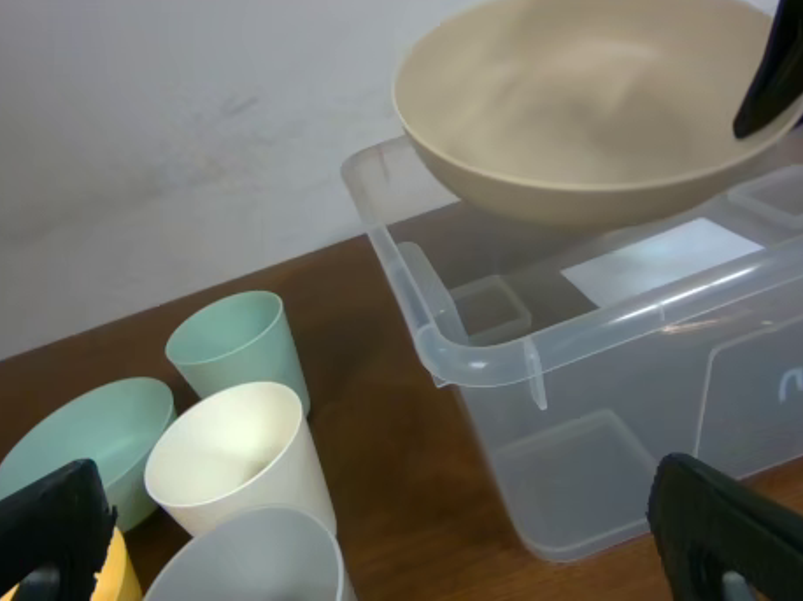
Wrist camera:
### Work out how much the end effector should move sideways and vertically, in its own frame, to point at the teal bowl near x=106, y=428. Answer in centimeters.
Shift 20.5 cm to the left and 20.3 cm down.

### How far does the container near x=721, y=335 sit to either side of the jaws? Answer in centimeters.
12.4 cm to the right, roughly.

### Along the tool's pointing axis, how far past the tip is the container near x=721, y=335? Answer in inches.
Around 4.3 in to go.

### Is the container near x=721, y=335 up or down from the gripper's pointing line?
To aim directly at the container near x=721, y=335, the end effector must shift, in its own frame, down.

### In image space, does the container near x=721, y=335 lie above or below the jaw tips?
The container near x=721, y=335 appears above the jaw tips in the camera image.

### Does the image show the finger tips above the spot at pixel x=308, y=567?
Yes.

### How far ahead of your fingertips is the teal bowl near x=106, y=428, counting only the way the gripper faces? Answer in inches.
Still 10.0 in.

